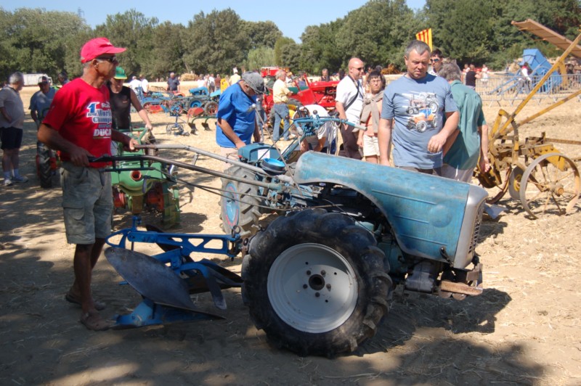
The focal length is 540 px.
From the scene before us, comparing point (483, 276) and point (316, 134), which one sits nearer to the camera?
point (483, 276)

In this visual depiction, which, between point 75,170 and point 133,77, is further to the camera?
point 133,77

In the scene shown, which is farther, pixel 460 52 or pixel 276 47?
pixel 276 47

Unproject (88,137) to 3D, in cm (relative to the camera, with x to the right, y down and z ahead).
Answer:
(-152, -42, 411)

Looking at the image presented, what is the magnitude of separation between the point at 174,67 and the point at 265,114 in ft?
193

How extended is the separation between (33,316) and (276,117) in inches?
434

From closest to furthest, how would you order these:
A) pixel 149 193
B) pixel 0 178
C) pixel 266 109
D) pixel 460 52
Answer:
pixel 149 193, pixel 0 178, pixel 266 109, pixel 460 52

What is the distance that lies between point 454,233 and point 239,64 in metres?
71.3

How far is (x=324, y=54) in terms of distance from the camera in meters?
63.8

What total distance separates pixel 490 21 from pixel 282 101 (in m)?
49.2

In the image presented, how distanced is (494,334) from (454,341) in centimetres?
37

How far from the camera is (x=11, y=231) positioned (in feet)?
23.3

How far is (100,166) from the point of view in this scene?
13.6 ft

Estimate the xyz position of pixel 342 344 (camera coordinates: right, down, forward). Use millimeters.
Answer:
(353, 1029, 3701)

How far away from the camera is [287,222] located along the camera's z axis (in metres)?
3.81

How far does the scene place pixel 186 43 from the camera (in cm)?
7244

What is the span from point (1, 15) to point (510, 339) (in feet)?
220

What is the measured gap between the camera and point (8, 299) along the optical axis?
15.7 ft

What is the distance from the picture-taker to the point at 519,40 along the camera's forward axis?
54750 mm

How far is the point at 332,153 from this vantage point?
8.52m

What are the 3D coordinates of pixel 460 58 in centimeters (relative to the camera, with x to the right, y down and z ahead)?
(1808, -1430, 5781)

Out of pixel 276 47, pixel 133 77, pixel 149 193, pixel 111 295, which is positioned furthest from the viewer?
pixel 276 47

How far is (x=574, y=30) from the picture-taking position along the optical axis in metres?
48.9
